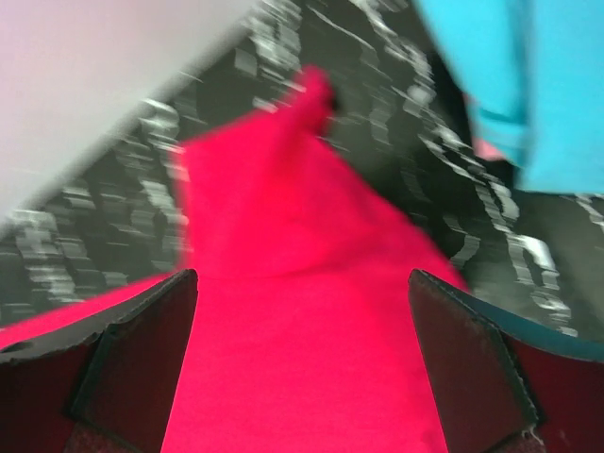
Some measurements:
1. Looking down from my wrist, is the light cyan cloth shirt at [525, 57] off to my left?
No.
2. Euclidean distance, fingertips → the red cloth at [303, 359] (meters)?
0.185 meters.
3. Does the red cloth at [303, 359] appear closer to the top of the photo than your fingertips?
No.
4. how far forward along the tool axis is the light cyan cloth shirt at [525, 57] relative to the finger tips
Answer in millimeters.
114 millimeters.
